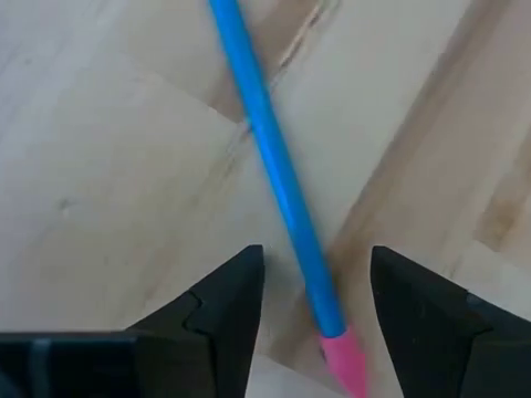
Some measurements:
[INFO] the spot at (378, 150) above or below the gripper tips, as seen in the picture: Above.
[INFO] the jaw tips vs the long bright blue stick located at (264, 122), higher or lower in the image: Lower.
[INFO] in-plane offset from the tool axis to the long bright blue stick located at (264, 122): Left: 0.017 m, up: 0.042 m.
